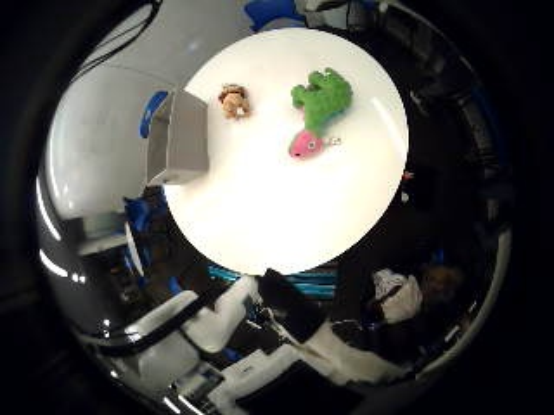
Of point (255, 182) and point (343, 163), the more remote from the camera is point (255, 182).
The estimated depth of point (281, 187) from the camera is 347 mm.
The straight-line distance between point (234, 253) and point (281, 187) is 287 mm.
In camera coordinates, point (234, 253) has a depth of 436 mm.
